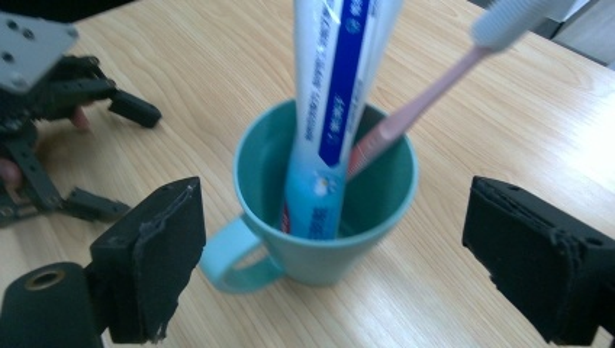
### Depth estimate for the pink toothbrush near (414, 109), please. Give it in cm. A rough figure will do.
15

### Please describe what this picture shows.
The picture shows a teal mug holding a toothpaste tube and a pink toothbrush on a light wooden surface, with black gripper fingers on either side and another dark mechanical device at the upper left.

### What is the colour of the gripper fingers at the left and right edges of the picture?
The gripper fingers are black.

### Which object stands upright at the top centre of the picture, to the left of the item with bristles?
A toothpaste tube

### In this picture, how far from the camera is point (466, 65), in cm? A rough figure will do.
13

### Depth-wise, point (383, 97) or the teal mug near (327, 257): which comes first?
teal mug near (327, 257)

